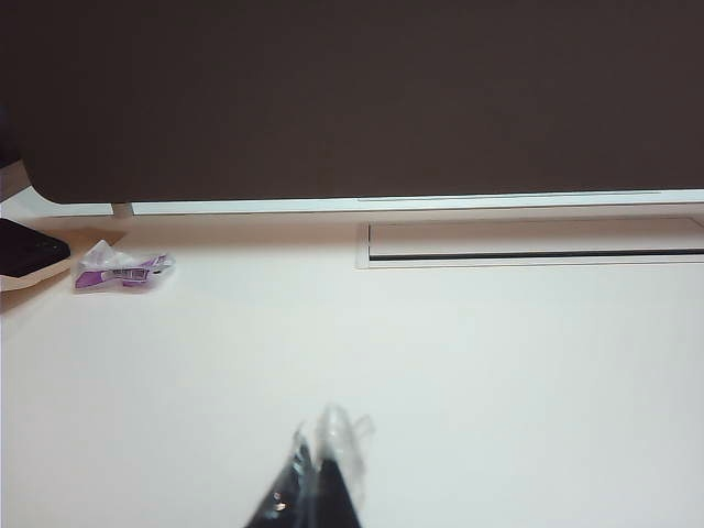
Input: Find the depth of pixel (150, 293). I need it in cm. Reply in plain English.
Output: 47.3cm from the camera.
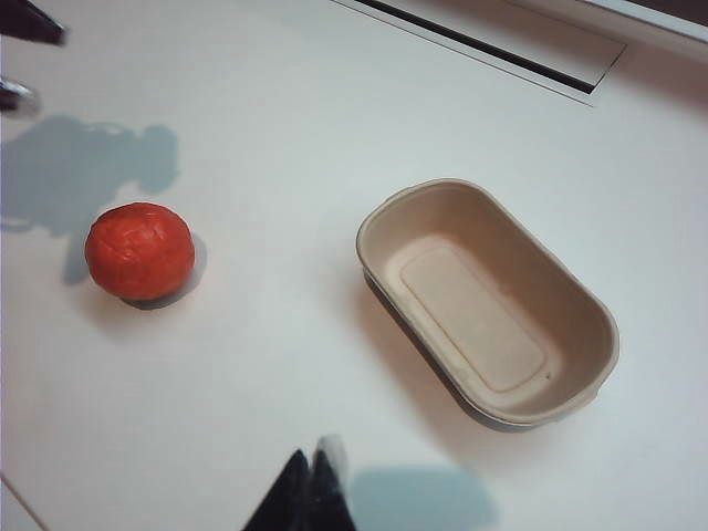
Input: Find the depth of pixel (157, 95). I need it in cm. Reply in plain English.
Output: 53.6cm from the camera.
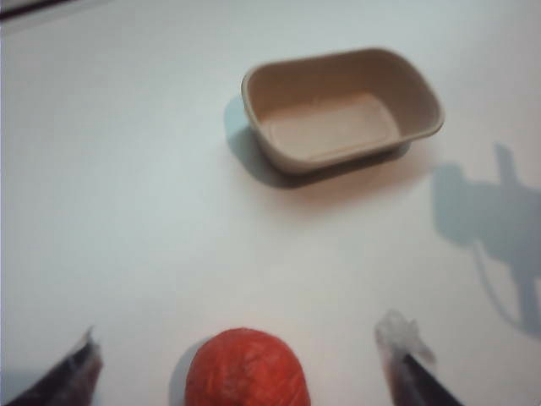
Input: Find the depth of pixel (270, 229). I need it in cm. Reply in plain English.
Output: 32.1cm from the camera.
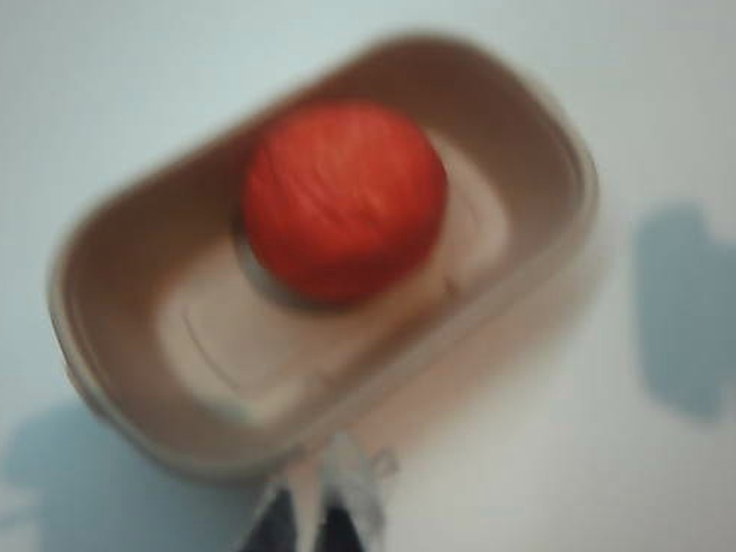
Input: Find the depth of pixel (153, 34). I need it in cm. Reply in plain English.
Output: 30.1cm from the camera.
